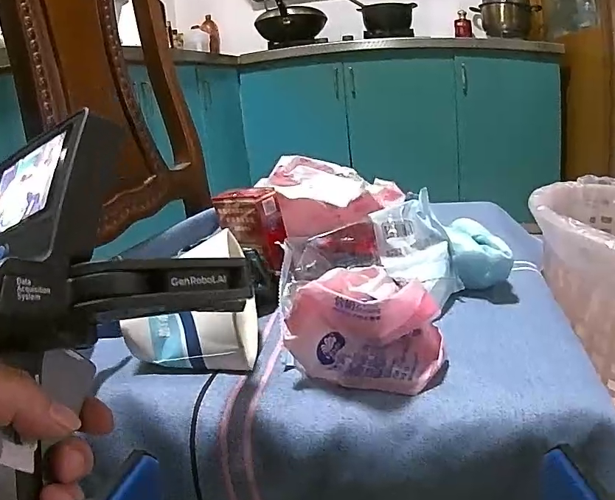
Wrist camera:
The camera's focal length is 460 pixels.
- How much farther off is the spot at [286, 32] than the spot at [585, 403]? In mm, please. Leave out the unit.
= 1591
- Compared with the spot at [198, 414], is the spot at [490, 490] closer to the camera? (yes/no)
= yes
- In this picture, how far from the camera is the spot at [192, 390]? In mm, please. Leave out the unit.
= 262
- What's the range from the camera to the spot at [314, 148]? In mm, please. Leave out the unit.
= 1783
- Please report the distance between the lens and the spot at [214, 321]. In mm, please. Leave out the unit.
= 286
